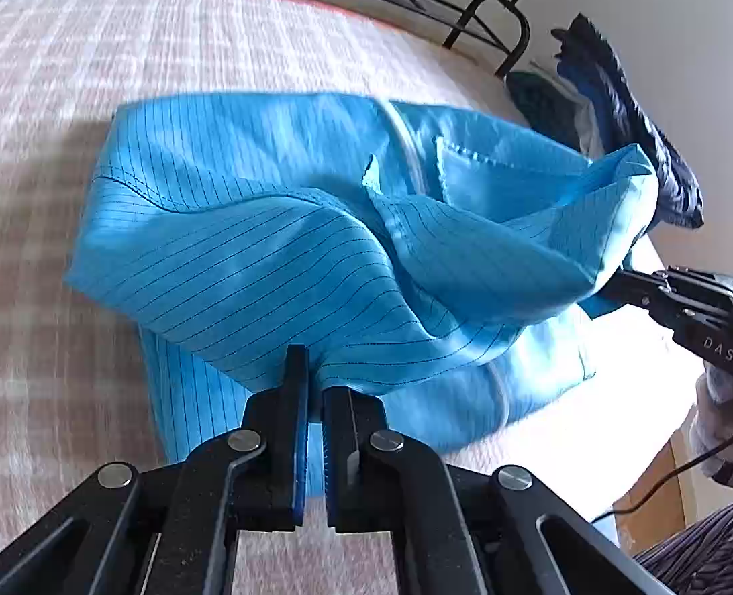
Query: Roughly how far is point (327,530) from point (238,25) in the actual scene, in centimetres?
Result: 46.9
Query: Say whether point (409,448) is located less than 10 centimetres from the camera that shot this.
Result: Yes.
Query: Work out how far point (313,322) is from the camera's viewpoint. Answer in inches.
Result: 5.0
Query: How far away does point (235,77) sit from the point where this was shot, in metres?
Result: 0.318
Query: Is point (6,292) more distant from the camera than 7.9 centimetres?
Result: Yes.
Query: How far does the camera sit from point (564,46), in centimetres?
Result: 53.6
